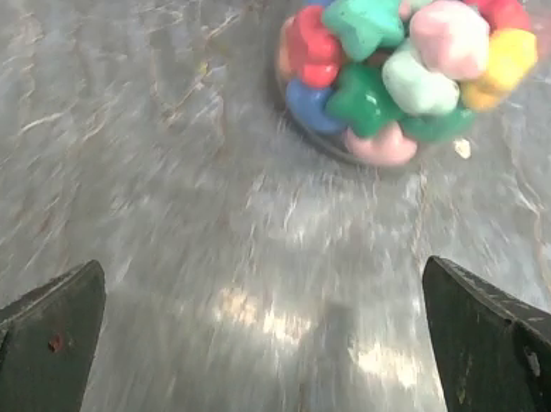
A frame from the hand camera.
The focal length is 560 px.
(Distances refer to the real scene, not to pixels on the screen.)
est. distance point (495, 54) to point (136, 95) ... 11.3 centimeters
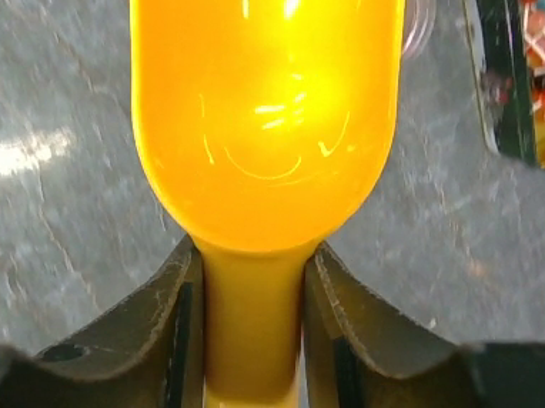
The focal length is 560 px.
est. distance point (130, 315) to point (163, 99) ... 4.5 centimeters
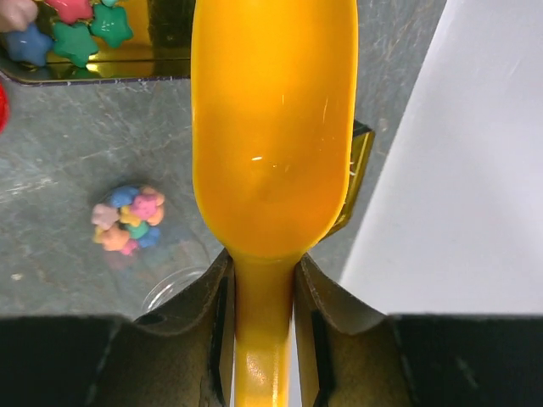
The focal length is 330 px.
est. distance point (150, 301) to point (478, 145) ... 51.7 centimeters
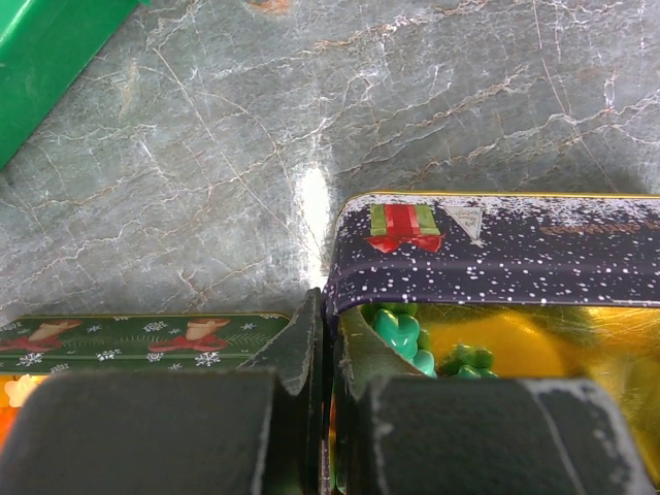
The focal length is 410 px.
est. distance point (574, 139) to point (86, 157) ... 22.8 centimeters
